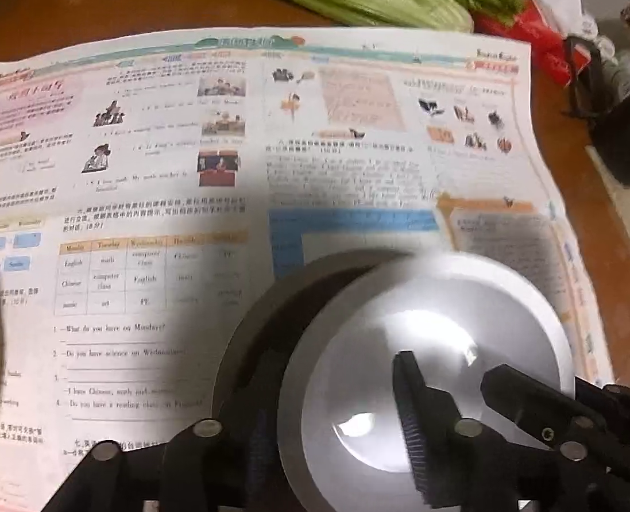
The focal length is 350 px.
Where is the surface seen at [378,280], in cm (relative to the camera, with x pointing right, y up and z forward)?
(2.0, -0.8, 10.8)

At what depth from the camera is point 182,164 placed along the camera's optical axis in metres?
0.199

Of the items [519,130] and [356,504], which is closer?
[356,504]

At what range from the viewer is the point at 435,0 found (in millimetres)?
250

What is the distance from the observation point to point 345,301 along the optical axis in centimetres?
10.6

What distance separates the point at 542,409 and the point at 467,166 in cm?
20.2

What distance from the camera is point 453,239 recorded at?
0.718 ft

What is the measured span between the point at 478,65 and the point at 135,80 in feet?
0.979

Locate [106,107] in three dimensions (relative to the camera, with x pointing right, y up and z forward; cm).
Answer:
(-15.1, 10.6, 20.6)

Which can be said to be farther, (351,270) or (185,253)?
(185,253)

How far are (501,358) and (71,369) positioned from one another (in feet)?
0.668

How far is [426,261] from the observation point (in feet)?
0.360

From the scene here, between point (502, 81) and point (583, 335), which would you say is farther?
point (502, 81)

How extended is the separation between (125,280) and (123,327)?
0.082 ft

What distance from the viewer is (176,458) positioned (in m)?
0.066

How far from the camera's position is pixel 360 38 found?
10.84 inches

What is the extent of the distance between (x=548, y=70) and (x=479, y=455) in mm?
502

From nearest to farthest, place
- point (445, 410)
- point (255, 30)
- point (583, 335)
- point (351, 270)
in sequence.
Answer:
point (445, 410), point (351, 270), point (583, 335), point (255, 30)

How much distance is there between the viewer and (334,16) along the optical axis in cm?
28.8

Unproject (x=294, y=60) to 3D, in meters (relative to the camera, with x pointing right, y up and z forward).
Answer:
(-0.019, 0.158, 0.255)

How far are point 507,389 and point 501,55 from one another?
0.308 meters

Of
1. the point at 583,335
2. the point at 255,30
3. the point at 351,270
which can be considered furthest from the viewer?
the point at 255,30

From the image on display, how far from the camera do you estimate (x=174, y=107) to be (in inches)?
8.47
